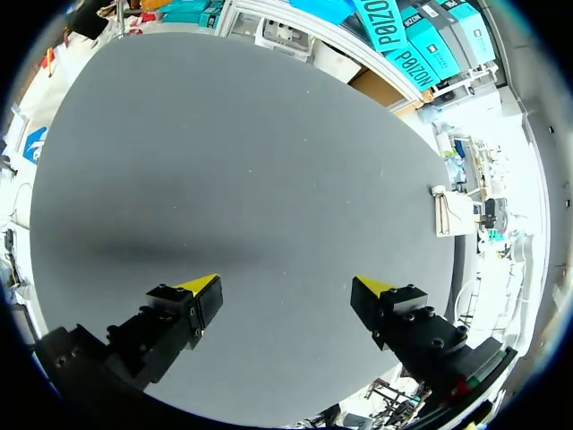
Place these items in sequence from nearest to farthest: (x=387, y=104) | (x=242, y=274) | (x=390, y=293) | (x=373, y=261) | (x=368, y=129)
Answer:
(x=390, y=293) → (x=242, y=274) → (x=373, y=261) → (x=368, y=129) → (x=387, y=104)

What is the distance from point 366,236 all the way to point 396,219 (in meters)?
0.104

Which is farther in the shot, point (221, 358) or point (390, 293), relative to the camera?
point (221, 358)

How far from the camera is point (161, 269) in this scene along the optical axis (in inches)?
6.17

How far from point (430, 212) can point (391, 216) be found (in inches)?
9.29

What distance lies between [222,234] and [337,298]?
18.5cm

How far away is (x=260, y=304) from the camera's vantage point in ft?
0.655

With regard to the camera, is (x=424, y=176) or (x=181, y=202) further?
(x=424, y=176)

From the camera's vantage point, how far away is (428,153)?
48.8 cm

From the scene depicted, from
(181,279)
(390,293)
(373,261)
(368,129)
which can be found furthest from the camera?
(368,129)

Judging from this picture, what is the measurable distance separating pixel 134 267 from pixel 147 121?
16.3 cm

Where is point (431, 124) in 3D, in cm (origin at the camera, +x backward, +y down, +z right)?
(-292.7, -197.8, 323.6)

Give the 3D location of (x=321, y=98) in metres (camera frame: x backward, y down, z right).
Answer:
(-0.277, -0.196, 0.061)

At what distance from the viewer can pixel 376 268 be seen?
0.961 ft

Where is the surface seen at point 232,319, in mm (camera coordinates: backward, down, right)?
(-183, 119, -61)

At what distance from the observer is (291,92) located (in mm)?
250

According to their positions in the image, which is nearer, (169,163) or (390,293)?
(390,293)

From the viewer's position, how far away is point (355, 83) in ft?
3.659

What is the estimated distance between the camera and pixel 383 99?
87.6cm

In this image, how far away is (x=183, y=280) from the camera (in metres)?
0.167

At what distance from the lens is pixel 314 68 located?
0.283 meters

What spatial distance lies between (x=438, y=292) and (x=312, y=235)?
59.3 cm

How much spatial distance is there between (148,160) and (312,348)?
32.1cm
